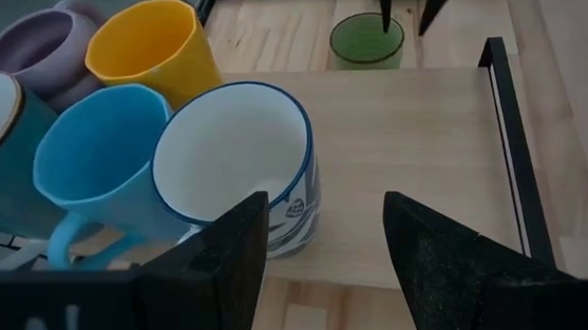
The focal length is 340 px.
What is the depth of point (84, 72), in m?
0.26
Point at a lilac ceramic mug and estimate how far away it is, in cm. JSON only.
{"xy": [37, 49], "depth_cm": 27.6}
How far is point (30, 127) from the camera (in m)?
0.21
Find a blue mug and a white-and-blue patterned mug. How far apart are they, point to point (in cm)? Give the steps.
Blue mug: at (98, 143), depth ≈ 23.3 cm
White-and-blue patterned mug: at (236, 147), depth ≈ 19.6 cm
Offset across the image ≈ 10.2 cm
Depth offset = 23.3 - 19.6 = 3.7 cm
Distance = √(offset across the image² + depth offset²) = √(10.2² + 3.7²) = 10.9 cm
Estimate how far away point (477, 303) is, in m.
0.06
